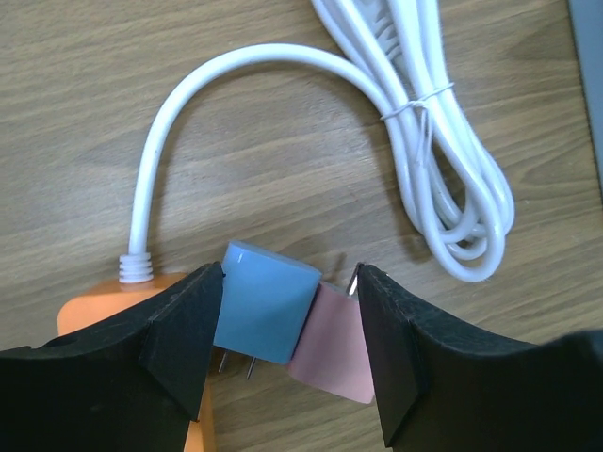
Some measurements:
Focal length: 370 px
If this photo were flipped horizontally, left to right, would the blue plug be on the right or left side of the pale blue power strip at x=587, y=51?
(A) right
(B) left
A
In the camera image, if the gripper moves a little to the left, is it moving toward or away from the pale blue power strip?
(A) toward
(B) away from
B
